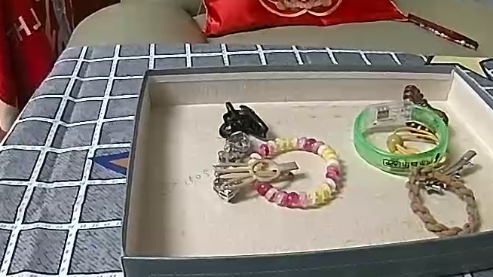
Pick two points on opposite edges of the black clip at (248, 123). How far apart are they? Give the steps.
Physical span ≈ 3.4 cm
Endpoints: (223, 119), (268, 127)
Span in pixels = sqrt((268 - 223)^2 + (127 - 119)^2) = 46 px
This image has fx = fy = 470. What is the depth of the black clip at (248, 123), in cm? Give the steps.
Distance = focal length * physical span / span in pixels = 470 * 3.4 / 46 = 34.7 cm
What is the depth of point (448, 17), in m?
0.834
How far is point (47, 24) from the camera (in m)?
0.861
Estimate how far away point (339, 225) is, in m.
0.269
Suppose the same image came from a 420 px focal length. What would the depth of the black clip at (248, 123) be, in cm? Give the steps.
Distance = focal length * physical span / span in pixels = 420 * 3.4 / 46 = 31.0 cm
